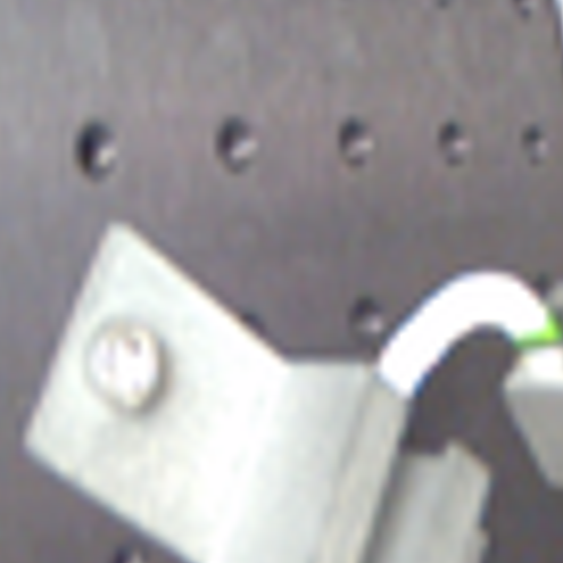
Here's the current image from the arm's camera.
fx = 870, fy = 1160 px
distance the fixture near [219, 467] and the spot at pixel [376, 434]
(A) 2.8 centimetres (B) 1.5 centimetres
A

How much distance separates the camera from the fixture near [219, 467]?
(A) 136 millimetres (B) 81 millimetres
A

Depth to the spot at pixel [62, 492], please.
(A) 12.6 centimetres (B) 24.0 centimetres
A

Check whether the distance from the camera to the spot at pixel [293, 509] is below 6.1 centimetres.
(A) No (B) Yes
A

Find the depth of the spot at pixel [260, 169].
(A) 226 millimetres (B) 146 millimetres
B

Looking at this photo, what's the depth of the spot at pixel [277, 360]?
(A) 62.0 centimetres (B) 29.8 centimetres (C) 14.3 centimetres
C

